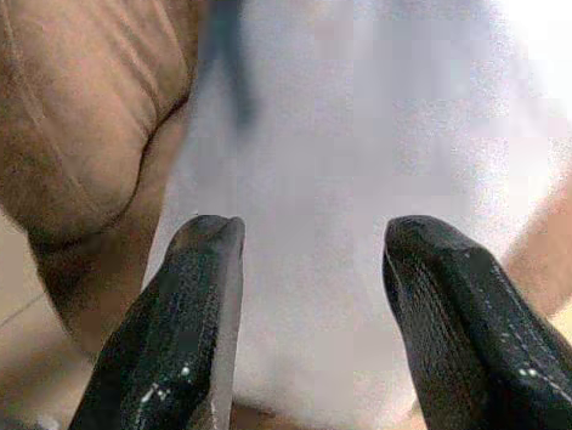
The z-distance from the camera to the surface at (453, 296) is 7.0 centimeters.
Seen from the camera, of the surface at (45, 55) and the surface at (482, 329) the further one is the surface at (45, 55).
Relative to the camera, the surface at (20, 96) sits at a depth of 43.4 centimeters.
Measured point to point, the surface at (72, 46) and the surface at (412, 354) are 49.9 centimeters apart.
